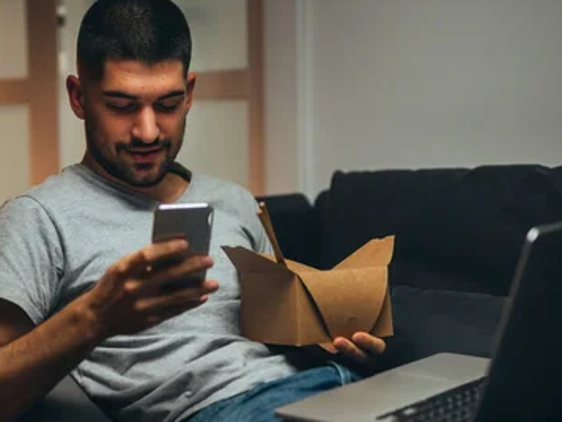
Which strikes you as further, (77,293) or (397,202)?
(397,202)

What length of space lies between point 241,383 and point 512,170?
744mm

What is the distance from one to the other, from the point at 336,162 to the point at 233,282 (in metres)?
0.98

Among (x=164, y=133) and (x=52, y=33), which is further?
(x=52, y=33)

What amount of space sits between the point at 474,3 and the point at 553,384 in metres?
1.32

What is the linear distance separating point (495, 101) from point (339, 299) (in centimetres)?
93

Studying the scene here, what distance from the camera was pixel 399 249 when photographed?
6.21ft

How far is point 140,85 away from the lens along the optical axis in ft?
4.92

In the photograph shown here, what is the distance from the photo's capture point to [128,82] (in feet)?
4.91

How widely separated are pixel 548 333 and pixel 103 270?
26.4 inches

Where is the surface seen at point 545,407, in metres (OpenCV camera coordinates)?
(0.29, 0.22, 1.13)

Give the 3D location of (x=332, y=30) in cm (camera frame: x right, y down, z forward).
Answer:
(13, -45, 250)

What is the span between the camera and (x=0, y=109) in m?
3.09

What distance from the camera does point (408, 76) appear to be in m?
2.36

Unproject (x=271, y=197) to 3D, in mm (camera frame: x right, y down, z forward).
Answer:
(-21, -29, 2144)

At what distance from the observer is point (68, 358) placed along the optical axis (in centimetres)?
119

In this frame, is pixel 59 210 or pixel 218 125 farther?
pixel 218 125

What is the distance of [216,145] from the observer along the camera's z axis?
2798mm

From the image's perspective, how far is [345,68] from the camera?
247 centimetres

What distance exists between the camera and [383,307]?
1.53 meters

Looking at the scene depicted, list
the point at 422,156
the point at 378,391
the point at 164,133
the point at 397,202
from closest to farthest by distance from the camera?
1. the point at 378,391
2. the point at 164,133
3. the point at 397,202
4. the point at 422,156

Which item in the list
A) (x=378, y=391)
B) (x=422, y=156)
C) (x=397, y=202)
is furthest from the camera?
(x=422, y=156)

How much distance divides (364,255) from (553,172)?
18.3 inches
